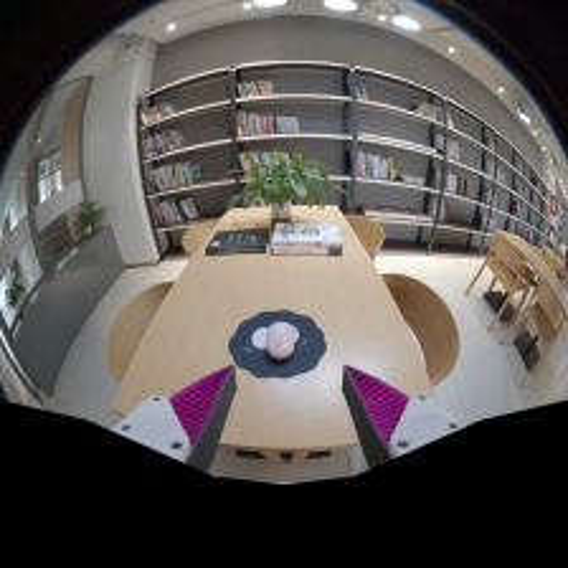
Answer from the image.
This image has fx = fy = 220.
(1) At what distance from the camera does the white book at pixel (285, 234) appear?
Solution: 0.86 m
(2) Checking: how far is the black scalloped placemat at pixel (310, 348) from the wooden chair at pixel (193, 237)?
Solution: 0.98 m
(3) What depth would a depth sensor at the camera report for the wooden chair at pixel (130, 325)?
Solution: 0.62 m
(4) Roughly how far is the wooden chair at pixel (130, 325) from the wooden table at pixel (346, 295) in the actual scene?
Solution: 0.72 m
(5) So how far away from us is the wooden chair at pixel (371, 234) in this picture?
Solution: 1.17 m
